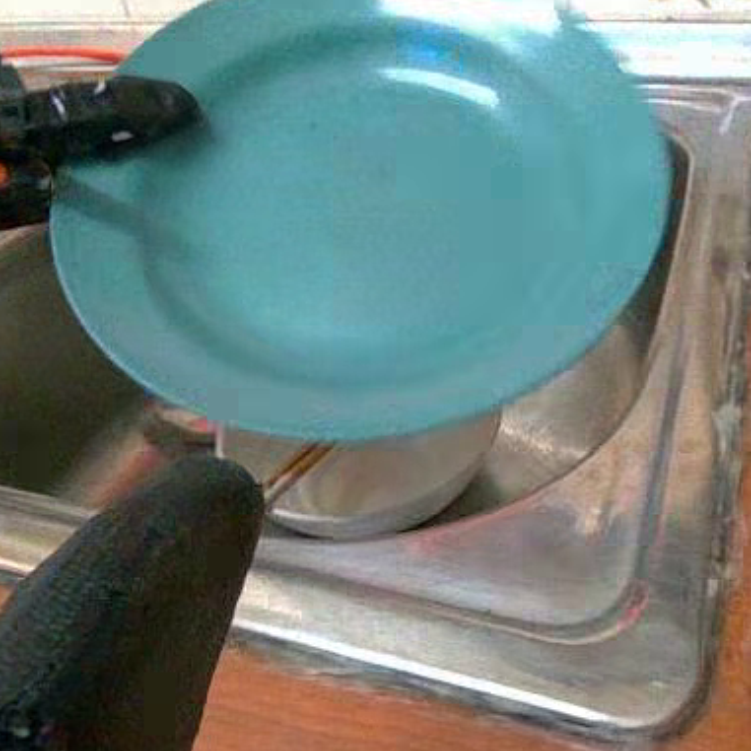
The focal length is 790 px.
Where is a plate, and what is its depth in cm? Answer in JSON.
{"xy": [349, 194], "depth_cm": 31.0}
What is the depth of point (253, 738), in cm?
18.0
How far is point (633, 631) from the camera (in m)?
0.183
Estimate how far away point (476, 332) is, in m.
0.266
